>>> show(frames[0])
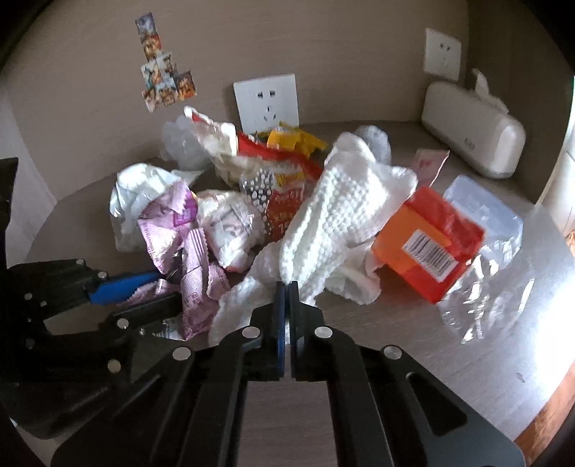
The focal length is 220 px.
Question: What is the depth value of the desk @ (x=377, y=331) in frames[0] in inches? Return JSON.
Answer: {"estimate_in": 4.5}

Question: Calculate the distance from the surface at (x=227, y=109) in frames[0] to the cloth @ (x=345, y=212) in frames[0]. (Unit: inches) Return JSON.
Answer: {"estimate_in": 10.3}

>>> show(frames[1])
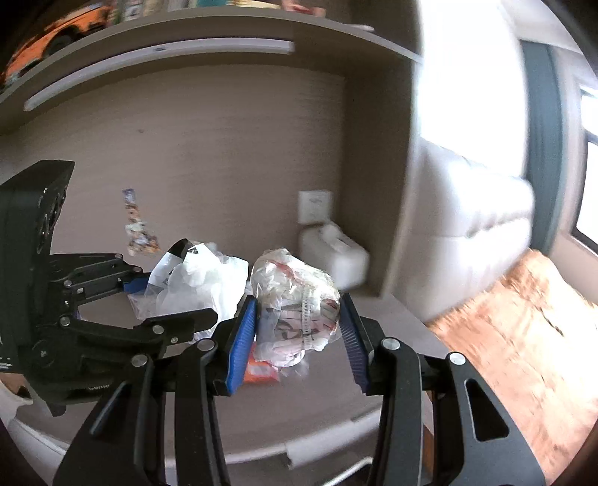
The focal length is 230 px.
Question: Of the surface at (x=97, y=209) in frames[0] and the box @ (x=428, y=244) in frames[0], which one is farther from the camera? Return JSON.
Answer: {"estimate": "surface at (x=97, y=209) in frames[0]"}

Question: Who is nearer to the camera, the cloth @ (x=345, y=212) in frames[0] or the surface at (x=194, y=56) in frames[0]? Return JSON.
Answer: {"estimate": "cloth @ (x=345, y=212) in frames[0]"}

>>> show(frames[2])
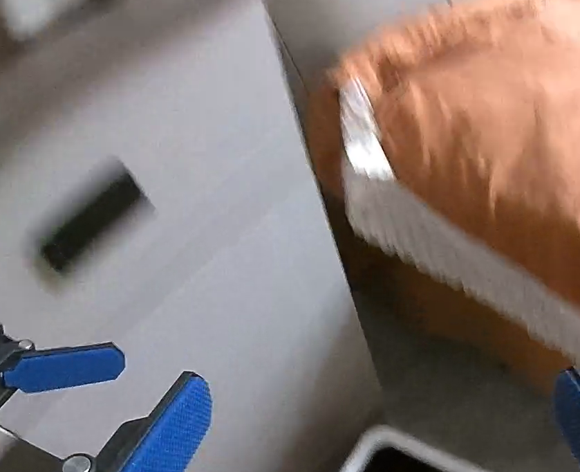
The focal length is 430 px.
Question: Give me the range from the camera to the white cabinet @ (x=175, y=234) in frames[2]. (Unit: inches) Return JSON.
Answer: {"estimate_in": 11.2}

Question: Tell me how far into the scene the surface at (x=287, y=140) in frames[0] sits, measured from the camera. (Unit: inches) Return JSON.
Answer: {"estimate_in": 9.1}

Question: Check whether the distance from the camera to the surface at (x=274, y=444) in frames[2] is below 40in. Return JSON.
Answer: {"estimate": true}

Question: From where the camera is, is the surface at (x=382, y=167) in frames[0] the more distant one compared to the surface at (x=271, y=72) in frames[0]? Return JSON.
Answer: {"estimate": false}

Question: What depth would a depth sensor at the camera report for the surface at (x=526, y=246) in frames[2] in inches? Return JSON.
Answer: {"estimate_in": 15.7}

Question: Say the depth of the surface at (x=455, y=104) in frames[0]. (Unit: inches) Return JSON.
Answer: {"estimate_in": 7.8}

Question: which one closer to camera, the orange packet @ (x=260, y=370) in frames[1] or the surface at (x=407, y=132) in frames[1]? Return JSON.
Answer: {"estimate": "orange packet @ (x=260, y=370) in frames[1]"}

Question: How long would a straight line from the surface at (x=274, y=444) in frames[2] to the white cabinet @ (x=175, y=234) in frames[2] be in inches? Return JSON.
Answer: {"estimate_in": 13.1}

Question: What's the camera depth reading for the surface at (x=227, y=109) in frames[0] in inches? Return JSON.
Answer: {"estimate_in": 10.9}

